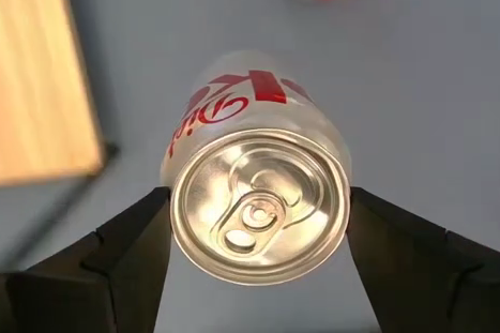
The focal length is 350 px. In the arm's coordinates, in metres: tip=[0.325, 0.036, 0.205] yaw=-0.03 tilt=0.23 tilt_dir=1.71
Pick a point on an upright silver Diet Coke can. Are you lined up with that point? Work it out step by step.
Upright silver Diet Coke can: pixel (258, 199)
Where the gripper would land: (259, 203)
Error right in the picture ≈ 0.000 m
Error up in the picture ≈ 0.004 m
Picture right, in the arm's axes = (cos(yaw), sin(yaw)) = (cos(-0.03), sin(-0.03)) = (1.000, -0.030)
Picture up, in the arm's axes = (-sin(yaw), cos(yaw)) = (0.030, 1.000)
Move = error right × picture right + error up × picture up = 0.000 × (1.000, -0.030) + 0.004 × (0.030, 1.000) = (0.000, 0.004) m
Goal = tip + move = (0.325, 0.036) + (0.000, 0.004) = (0.325, 0.040) m
Distance to move = √(0.000² + 0.004²) = 0.004 m
Lined up (within 0.02 m)? 0.004 < 0.02, so yes
